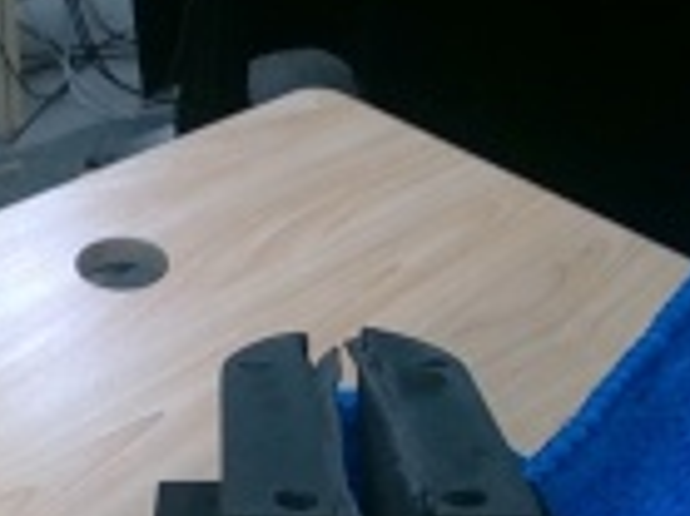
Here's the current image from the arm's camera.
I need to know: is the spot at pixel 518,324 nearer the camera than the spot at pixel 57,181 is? Yep
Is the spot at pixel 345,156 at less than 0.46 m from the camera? Nope
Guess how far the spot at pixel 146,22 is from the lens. 1.7 m
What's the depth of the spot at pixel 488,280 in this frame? 0.6 m
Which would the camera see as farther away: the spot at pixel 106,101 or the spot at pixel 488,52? The spot at pixel 106,101
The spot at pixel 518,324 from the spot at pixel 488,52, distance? 1.1 m
